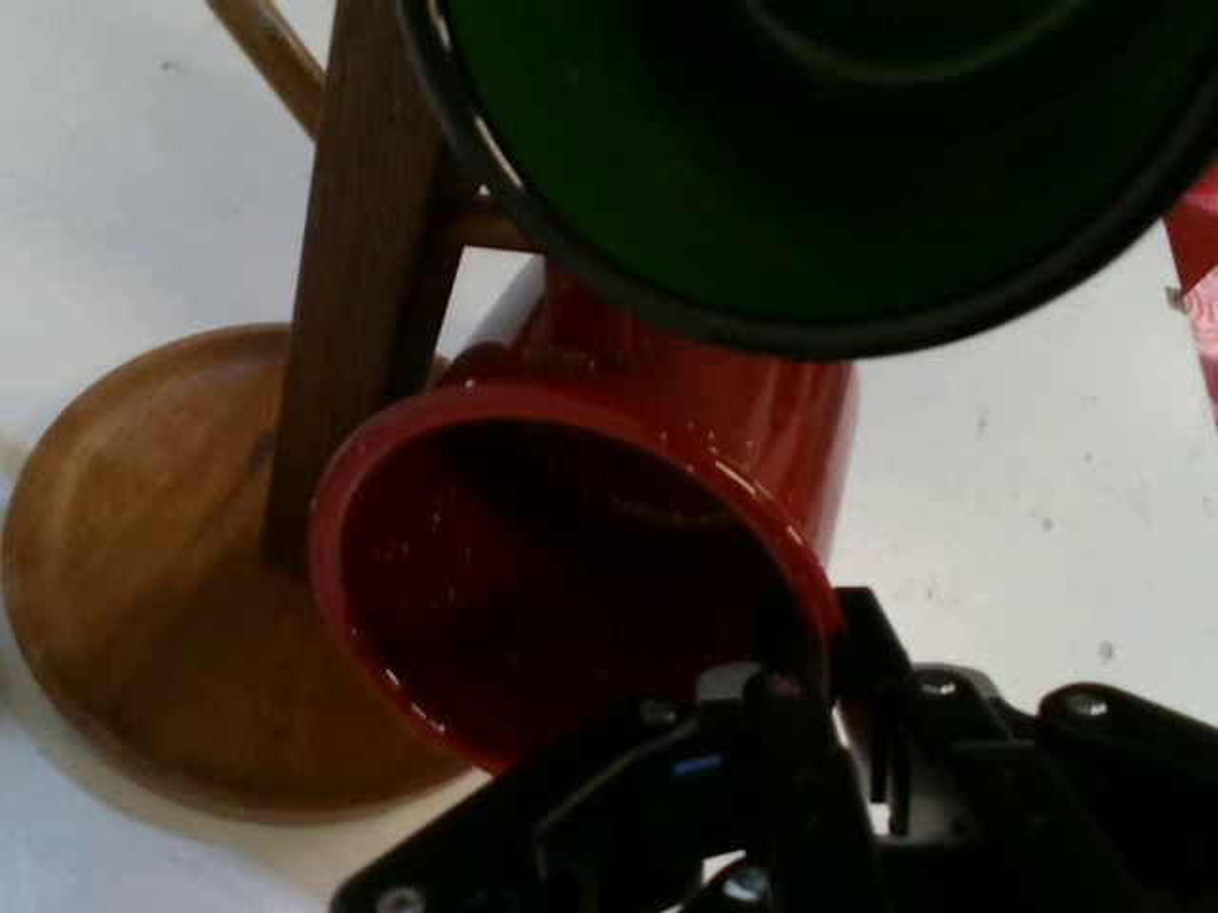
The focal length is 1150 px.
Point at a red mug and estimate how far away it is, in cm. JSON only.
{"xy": [547, 541], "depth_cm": 24.1}
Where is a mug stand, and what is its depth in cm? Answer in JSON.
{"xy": [172, 632], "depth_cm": 28.4}
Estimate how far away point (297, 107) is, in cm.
21.8
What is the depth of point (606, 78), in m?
0.15
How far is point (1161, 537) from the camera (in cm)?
42.7
